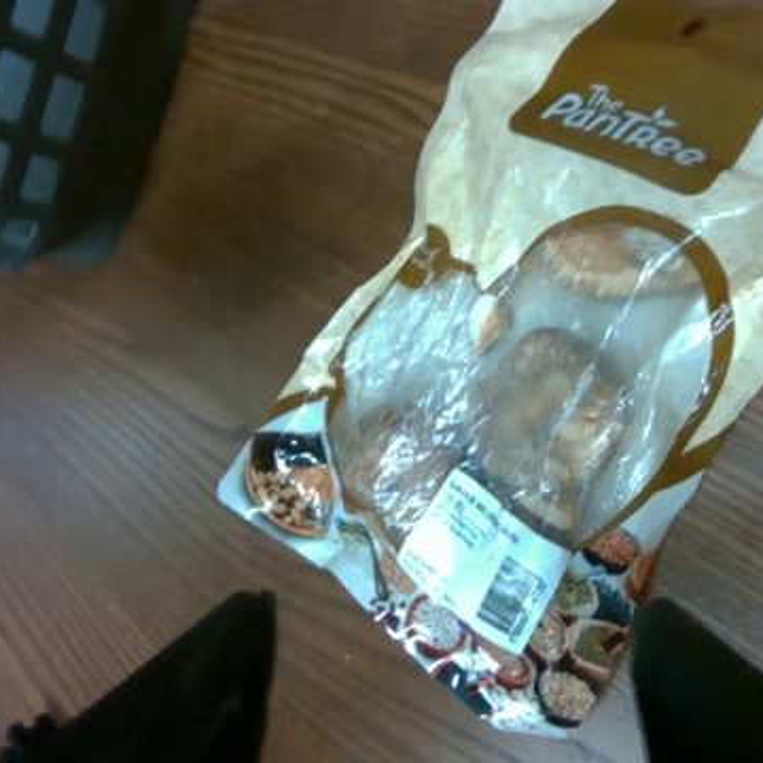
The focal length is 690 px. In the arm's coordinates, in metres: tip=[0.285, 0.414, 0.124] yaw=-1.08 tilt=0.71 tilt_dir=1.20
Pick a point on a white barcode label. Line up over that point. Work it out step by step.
White barcode label: pixel (475, 558)
Going straight down, the gripper lands at: (665, 530)
Offset right in the image ≈ -0.052 m
Offset up in the image ≈ -0.010 m
Image right, in the arm's axes = (cos(yaw), sin(yaw)) = (cos(-1.08), sin(-1.08)) = (0.471, -0.882)
Image up, in the arm's axes = (-sin(yaw), cos(yaw)) = (0.882, 0.471)
Move = offset right × image right + offset up × image up = -0.052 × (0.471, -0.882) + (-0.010) × (0.882, 0.471) = (-0.033, 0.041) m
Goal = tip + move = (0.285, 0.414) + (-0.033, 0.041) = (0.252, 0.455) m
Distance to move = √((-0.033)² + 0.041²) = 0.053 m
Lined up before the move (within 0.02 m)? 0.053 ≥ 0.02, so no
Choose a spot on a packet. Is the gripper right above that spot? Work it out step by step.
Packet: pixel (679, 151)
Going straight down, the gripper lands at: (665, 530)
Offset right in the image ≈ 0.011 m
Offset up in the image ≈ 0.106 m
Image right, in the arm's axes = (cos(yaw), sin(yaw)) = (cos(-1.08), sin(-1.08)) = (0.471, -0.882)
Image up, in the arm's axes = (-sin(yaw), cos(yaw)) = (0.882, 0.471)
Move = offset right × image right + offset up × image up = 0.011 × (0.471, -0.882) + 0.106 × (0.882, 0.471) = (0.099, 0.040) m
Goal = tip + move = (0.285, 0.414) + (0.099, 0.040) = (0.384, 0.454) m
Distance to move = √(0.099² + 0.040²) = 0.107 m
Lined up (within 0.02 m)? 0.107 ≥ 0.02, so no
